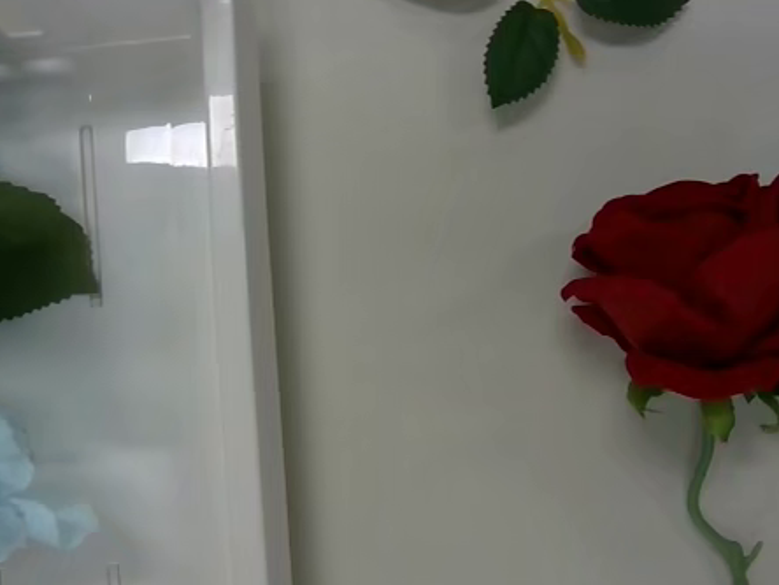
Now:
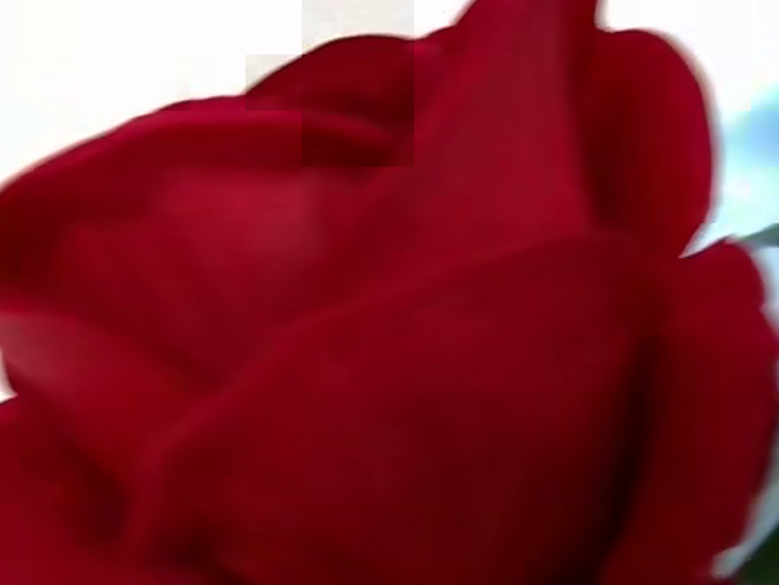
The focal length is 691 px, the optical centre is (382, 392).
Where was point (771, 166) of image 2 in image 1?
out of view
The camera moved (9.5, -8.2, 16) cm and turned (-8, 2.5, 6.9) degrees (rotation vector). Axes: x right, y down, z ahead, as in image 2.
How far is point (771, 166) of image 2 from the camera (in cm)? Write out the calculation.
Same point in image 1: out of view, so can't triangulate
Depth by eye ≈ 10.6 cm
